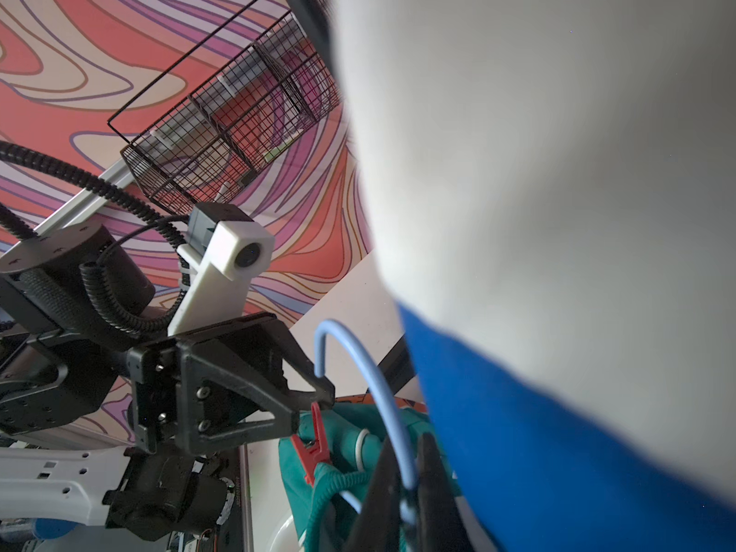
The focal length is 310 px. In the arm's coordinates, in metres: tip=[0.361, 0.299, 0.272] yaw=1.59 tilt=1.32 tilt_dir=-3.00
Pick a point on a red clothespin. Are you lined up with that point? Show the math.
Red clothespin: at (313, 455)
Going straight down, the gripper lands at: (415, 452)
Offset right in the image ≈ -0.101 m
Offset up in the image ≈ 0.034 m
Image right, in the arm's axes = (cos(yaw), sin(yaw)) = (cos(1.59), sin(1.59)) = (-0.019, 1.000)
Image up, in the arm's axes = (-sin(yaw), cos(yaw)) = (-1.000, -0.019)
Move = offset right × image right + offset up × image up = -0.101 × (-0.019, 1.000) + 0.034 × (-1.000, -0.019) = (-0.032, -0.102) m
New position = tip + move = (0.361, 0.299) + (-0.032, -0.102) = (0.329, 0.197) m
Length of the move = √((-0.032)² + (-0.102)²) = 0.107 m
Lined up (within 0.02 m)? 0.107 ≥ 0.02, so no
